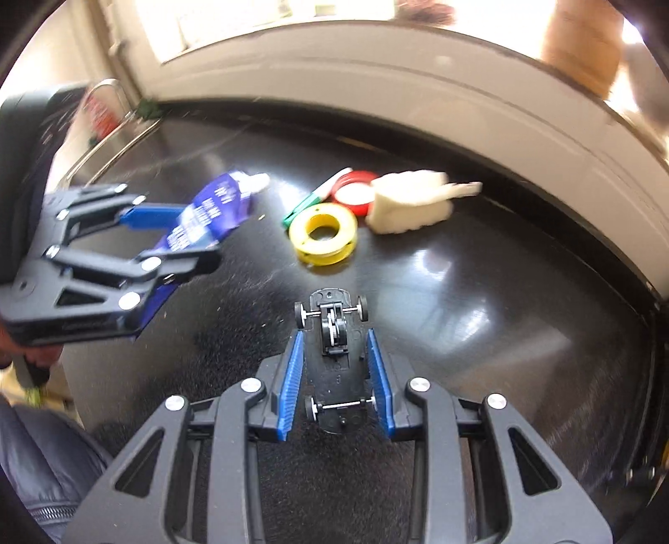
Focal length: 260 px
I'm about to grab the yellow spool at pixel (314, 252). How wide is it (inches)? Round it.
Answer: 2 inches.
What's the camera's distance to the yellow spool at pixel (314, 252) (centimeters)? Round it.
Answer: 21 centimeters.
